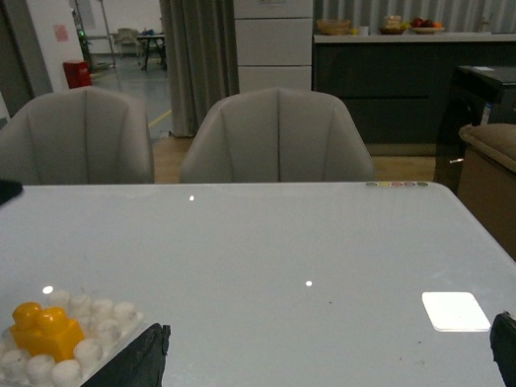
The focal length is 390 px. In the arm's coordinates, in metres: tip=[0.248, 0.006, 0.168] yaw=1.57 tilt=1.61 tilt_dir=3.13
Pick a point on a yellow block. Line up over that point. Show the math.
Yellow block: at (45, 329)
Going straight down, the gripper lands: below the image
Offset right in the image ≈ -0.257 m
Offset up in the image ≈ 0.236 m
Image right, in the arm's axes = (cos(yaw), sin(yaw)) = (cos(1.57), sin(1.57)) = (0.001, 1.000)
Image up, in the arm's axes = (-sin(yaw), cos(yaw)) = (-1.000, 0.001)
Move = offset right × image right + offset up × image up = -0.257 × (0.001, 1.000) + 0.236 × (-1.000, 0.001) = (-0.236, -0.257) m
New position = tip + move = (0.248, 0.006) + (-0.236, -0.257) = (0.012, -0.251) m
Length of the move = √((-0.236)² + (-0.257)²) = 0.349 m
Already lined up (within 0.02 m)? 0.349 ≥ 0.02, so no
